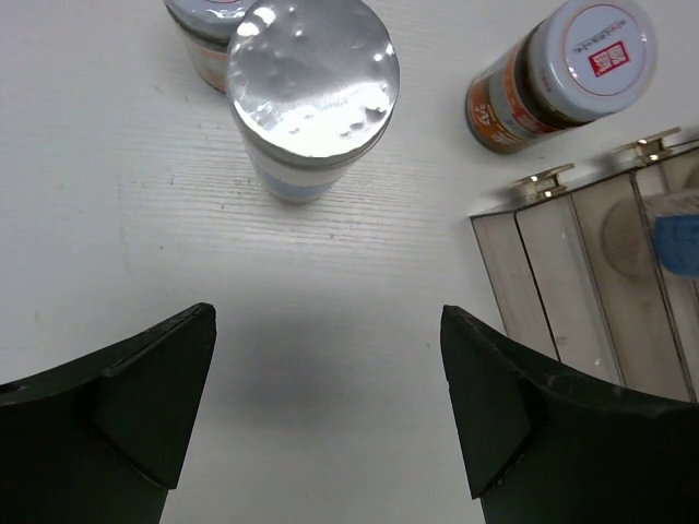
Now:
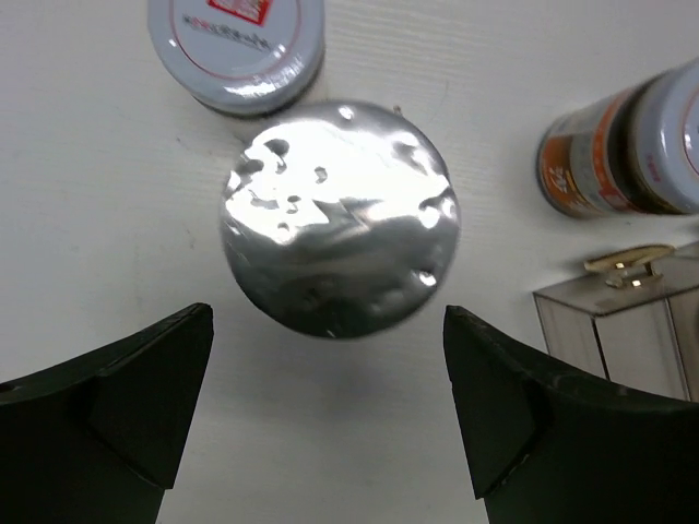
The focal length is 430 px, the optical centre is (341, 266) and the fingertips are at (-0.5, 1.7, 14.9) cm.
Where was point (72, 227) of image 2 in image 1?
[57, 167]
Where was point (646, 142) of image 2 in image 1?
[539, 61]
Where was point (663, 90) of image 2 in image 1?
[547, 23]
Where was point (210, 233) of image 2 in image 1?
[187, 169]
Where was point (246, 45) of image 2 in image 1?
out of view
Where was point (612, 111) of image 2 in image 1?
[515, 49]
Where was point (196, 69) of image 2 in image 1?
out of view
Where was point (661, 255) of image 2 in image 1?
[566, 168]
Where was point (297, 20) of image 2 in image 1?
out of view
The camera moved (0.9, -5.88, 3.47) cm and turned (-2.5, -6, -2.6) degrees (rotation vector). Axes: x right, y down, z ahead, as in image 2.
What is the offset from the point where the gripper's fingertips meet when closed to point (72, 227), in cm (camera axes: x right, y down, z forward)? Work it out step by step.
Match in image 1: (57, 167)
Lens distortion: small
Without the rotation = (57, 167) rotated by (2.5, 6, 2.6) degrees = (120, 142)
Disparity in y = 142 - 227 = -85 px
Pixels from centre = 142 - 266 = -124 px
Depth = (focal length * move down - pixels from centre * move ahead) / disparity = (430 * (-5.88) - (-124) * 3.47) / (-85) = (-2528.4 - (-430.28)) / (-85) = -2098.12 / (-85) = 24.7 cm
Right of the camera ≈ -15.6 cm
Down from the camera ≈ -2.2 cm
Offset = (right, down, depth) - fingertips = (-15.6, -2.2, 24.7) - (-0.5, 1.7, 14.9) = (-15.1, -3.9, 9.8) cm
Between the fingers? no
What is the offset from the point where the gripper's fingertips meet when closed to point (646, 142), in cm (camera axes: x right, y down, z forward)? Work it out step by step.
Match in image 1: (539, 61)
Lens distortion: small
Without the rotation = (539, 61) rotated by (2.5, 6, 2.6) degrees = (612, 36)
Disparity in y = 36 - 142 = -106 px
Pixels from centre = 36 - 266 = -230 px
Depth = (focal length * move down - pixels from centre * move ahead) / disparity = (430 * (-5.88) - (-230) * 3.47) / (-106) = (-2528.4 - (-798.1)) / (-106) = -1730.3 / (-106) = 16.3 cm
Right of the camera ≈ 11.7 cm
Down from the camera ≈ -4.8 cm
Offset = (right, down, depth) - fingertips = (11.7, -4.8, 16.3) - (-0.5, 1.7, 14.9) = (12.2, -6.5, 1.4) cm
Between the fingers? no
